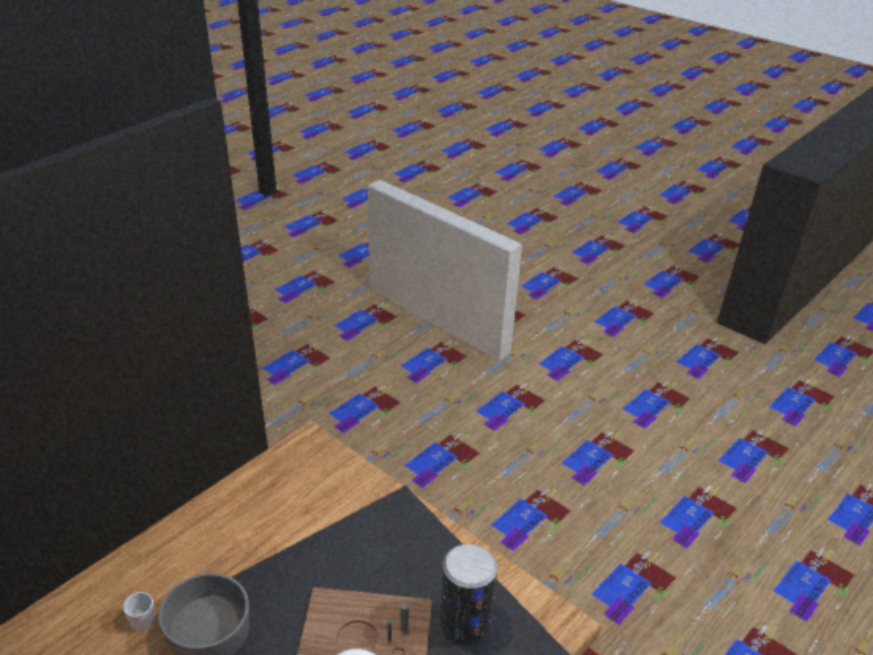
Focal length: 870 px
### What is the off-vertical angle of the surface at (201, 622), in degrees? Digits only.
90

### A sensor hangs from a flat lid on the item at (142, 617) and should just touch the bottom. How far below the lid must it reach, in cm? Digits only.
3.0

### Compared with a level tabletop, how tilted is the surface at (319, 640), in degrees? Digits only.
0

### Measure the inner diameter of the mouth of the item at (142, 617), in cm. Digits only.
3.4

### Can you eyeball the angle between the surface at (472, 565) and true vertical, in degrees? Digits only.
90

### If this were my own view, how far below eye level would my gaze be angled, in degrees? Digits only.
37

